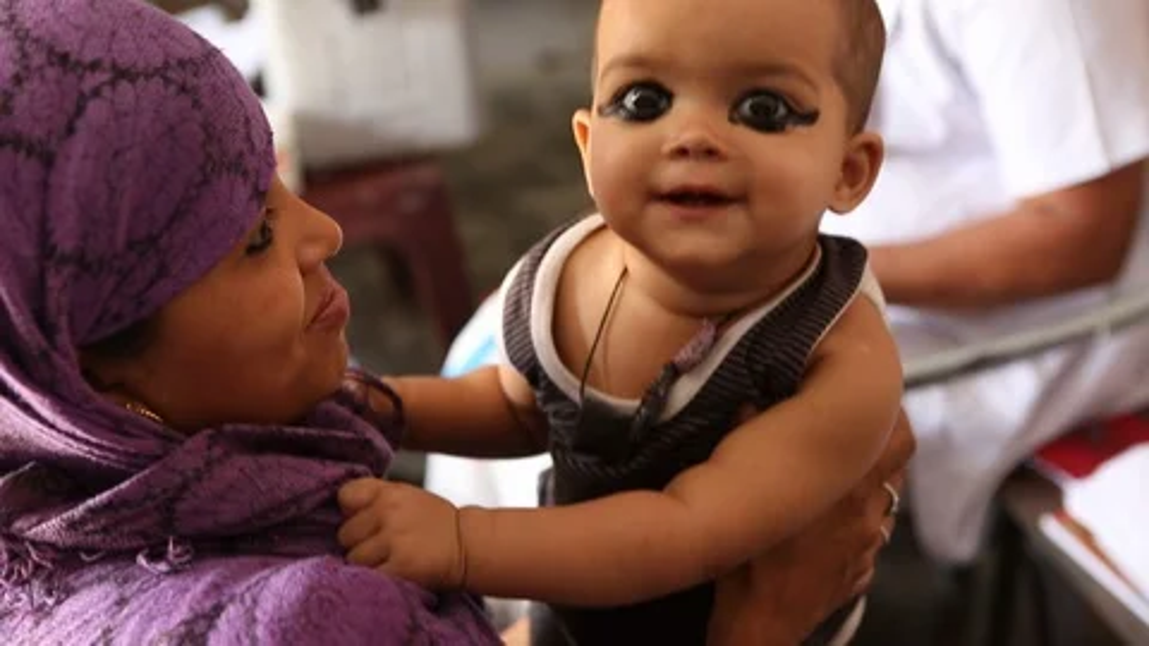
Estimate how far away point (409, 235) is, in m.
2.020
